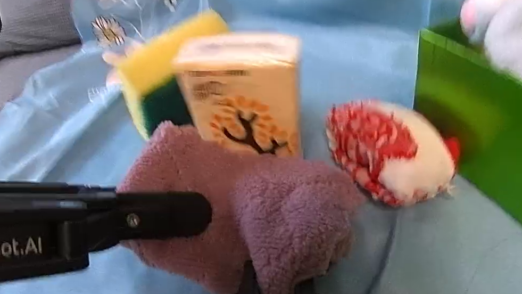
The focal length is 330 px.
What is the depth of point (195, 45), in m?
0.144
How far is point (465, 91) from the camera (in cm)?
13.3
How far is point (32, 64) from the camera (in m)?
0.449
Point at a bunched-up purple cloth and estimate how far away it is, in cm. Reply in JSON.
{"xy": [289, 214], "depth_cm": 11.1}
